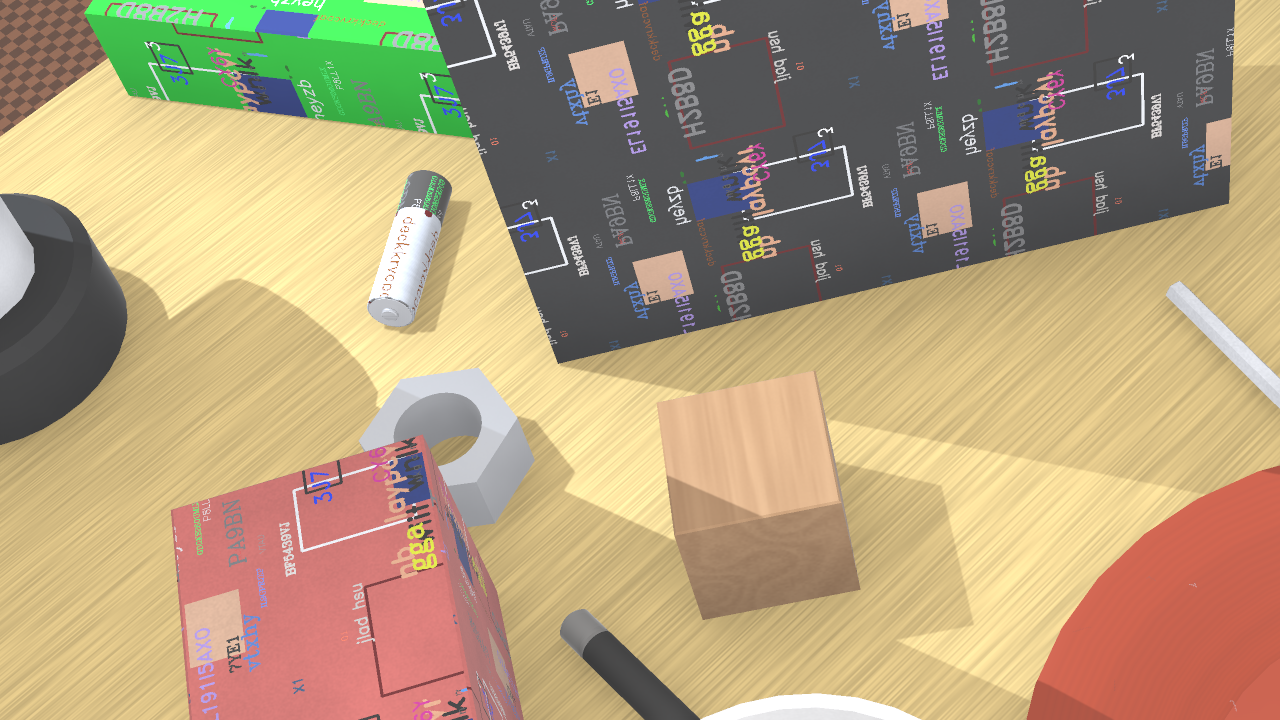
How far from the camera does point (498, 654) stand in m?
0.525

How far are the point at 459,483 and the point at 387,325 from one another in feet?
0.275

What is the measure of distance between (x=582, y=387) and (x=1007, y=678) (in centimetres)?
15.1

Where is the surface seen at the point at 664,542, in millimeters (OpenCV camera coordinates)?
(6, 48, 562)

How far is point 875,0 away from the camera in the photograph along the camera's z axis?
517 millimetres

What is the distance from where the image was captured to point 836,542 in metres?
0.523

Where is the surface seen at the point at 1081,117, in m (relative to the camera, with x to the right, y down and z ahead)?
(0.116, -0.064, 0.558)

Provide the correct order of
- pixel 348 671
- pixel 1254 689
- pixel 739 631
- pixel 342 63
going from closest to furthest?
pixel 348 671 → pixel 1254 689 → pixel 739 631 → pixel 342 63

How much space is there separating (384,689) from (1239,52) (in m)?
0.328

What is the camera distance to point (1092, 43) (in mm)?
538

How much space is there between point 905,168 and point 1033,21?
0.055 m

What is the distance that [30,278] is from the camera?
619 millimetres

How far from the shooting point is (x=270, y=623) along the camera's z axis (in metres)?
0.481

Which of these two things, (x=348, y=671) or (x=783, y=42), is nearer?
(x=348, y=671)

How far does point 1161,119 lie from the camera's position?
563mm

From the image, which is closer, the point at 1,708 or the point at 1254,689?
the point at 1254,689

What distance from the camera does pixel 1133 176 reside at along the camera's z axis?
579 mm
